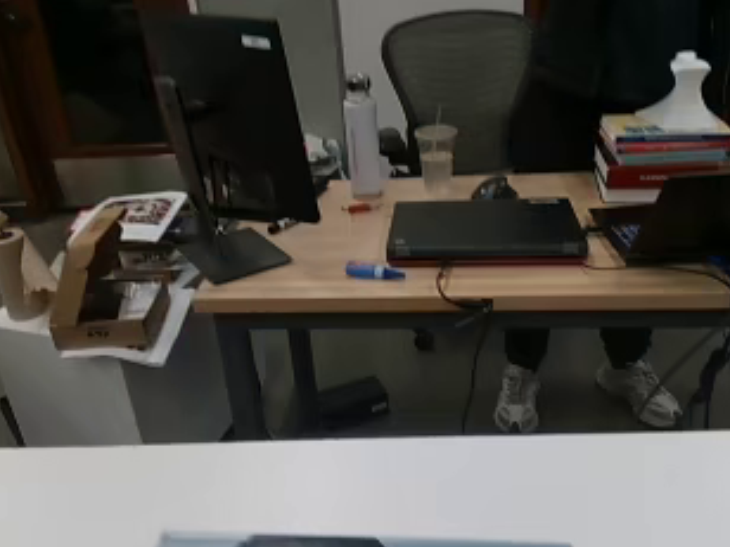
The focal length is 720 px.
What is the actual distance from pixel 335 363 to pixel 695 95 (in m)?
1.390

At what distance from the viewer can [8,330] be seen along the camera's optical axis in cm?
164.0

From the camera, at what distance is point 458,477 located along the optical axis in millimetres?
691

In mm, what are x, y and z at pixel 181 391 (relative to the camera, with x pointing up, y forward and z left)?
(-293, 1780, 453)

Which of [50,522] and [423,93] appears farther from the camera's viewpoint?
[423,93]

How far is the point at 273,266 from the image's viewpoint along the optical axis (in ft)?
4.425

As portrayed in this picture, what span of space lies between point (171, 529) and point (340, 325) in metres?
0.650

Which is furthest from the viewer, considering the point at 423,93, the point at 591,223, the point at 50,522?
the point at 423,93

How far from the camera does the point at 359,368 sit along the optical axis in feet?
7.842

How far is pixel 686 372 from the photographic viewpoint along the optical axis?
7.317 feet

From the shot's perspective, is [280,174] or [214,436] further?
[214,436]

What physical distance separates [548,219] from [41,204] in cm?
316.7

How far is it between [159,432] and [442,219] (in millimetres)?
862

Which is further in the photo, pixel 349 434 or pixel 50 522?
pixel 349 434

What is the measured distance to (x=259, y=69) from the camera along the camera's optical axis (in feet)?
3.593

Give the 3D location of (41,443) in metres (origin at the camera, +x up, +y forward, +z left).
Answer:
(-0.426, 1.804, 0.805)

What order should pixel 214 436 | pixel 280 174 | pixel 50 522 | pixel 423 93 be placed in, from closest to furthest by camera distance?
1. pixel 50 522
2. pixel 280 174
3. pixel 214 436
4. pixel 423 93

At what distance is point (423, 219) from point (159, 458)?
0.810m

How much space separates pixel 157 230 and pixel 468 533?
4.207ft

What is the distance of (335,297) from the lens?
124.4 centimetres

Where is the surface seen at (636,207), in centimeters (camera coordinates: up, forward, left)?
(13.5, 147.0, -55.0)

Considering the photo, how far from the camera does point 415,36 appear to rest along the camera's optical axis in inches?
88.94

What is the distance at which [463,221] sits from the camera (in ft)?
4.582
